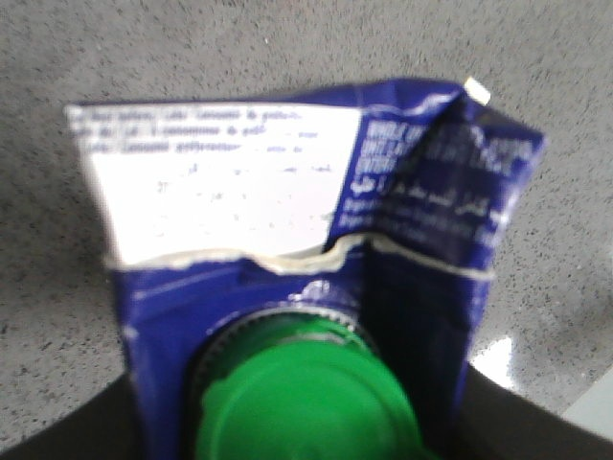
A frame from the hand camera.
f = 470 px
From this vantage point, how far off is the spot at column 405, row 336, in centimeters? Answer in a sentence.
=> Along the camera's viewing axis, the spot at column 405, row 336 is 8.1 centimeters out.
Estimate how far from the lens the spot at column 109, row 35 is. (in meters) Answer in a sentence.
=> The distance from the camera to the spot at column 109, row 35 is 0.332 meters.
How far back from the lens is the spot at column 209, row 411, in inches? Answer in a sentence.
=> The spot at column 209, row 411 lies at roughly 2.6 inches from the camera.
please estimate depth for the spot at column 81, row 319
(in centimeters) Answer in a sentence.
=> The spot at column 81, row 319 sits 29.2 centimeters from the camera.
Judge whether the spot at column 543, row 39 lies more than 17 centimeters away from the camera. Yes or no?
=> Yes.
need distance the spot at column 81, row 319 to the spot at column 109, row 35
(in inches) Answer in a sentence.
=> In the real scene, the spot at column 81, row 319 and the spot at column 109, row 35 are separated by 7.6 inches, point to point.
